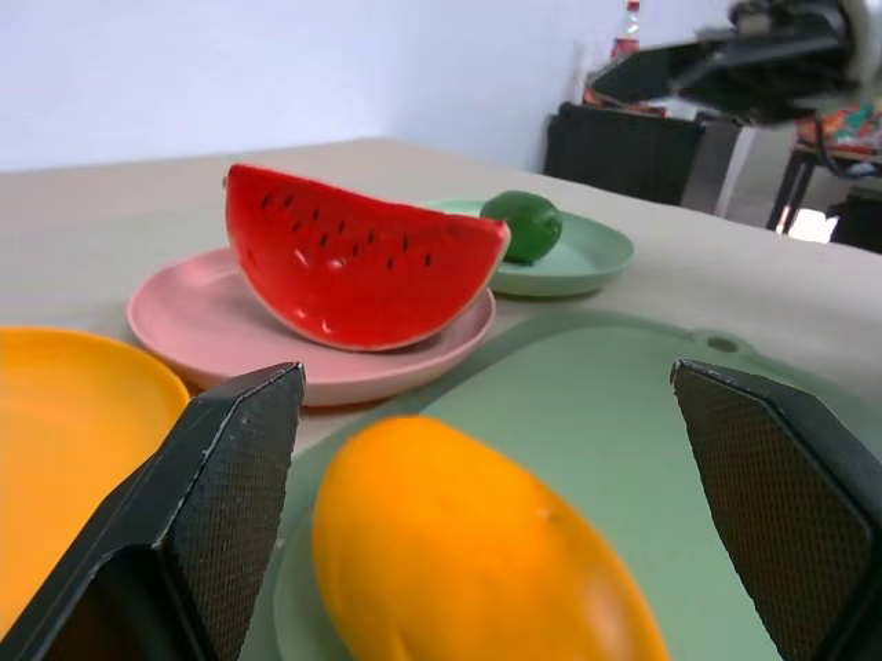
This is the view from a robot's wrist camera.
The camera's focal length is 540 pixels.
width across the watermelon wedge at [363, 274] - 8 centimetres
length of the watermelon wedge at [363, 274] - 13 centimetres
